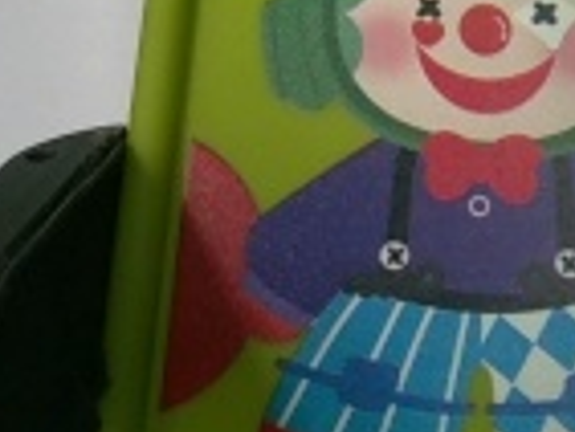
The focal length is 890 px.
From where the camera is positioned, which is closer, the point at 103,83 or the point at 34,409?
the point at 34,409

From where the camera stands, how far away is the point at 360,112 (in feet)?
0.286

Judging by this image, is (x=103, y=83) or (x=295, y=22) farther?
(x=103, y=83)

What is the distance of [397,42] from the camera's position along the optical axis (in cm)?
8.7

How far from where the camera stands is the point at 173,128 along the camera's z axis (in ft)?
0.291

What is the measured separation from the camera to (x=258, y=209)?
0.087 meters

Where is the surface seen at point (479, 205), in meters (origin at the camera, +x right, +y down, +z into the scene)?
(0.019, -0.001, 0.085)

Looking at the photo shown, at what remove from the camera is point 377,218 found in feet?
0.282

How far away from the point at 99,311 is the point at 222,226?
0.014 meters

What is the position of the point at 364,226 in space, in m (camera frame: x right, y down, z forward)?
(0.008, 0.001, 0.086)

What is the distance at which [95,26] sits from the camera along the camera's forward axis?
19.3 centimetres

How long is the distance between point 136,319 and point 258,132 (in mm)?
21

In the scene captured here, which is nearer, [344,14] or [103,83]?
[344,14]

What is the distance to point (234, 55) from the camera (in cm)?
8.9

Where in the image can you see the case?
(475, 128)

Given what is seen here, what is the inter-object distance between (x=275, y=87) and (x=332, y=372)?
0.028m

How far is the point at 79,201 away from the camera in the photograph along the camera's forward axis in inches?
3.10
